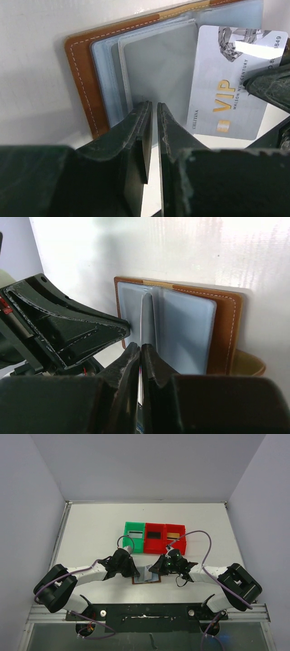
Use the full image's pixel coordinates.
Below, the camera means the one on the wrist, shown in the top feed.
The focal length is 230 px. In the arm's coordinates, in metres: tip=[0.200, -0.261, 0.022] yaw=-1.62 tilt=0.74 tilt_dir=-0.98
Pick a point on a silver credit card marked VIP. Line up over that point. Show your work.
Silver credit card marked VIP: at (222, 95)
Going straight down, the gripper lands at: (141, 95)
Error right in the image ≈ 0.050 m
Error up in the image ≈ -0.003 m
Image right, in the arm's axes = (cos(yaw), sin(yaw)) = (cos(-1.62), sin(-1.62)) = (-0.049, -0.999)
Image up, in the arm's axes = (-sin(yaw), cos(yaw)) = (0.999, -0.049)
Move = error right × image right + error up × image up = 0.050 × (-0.049, -0.999) + (-0.003) × (0.999, -0.049) = (-0.005, -0.050) m
New position = tip + move = (0.200, -0.261) + (-0.005, -0.050) = (0.195, -0.311) m
Length of the move = √((-0.005)² + (-0.050)²) = 0.050 m
Lined up before the move (within 0.02 m)? 0.050 ≥ 0.02, so no
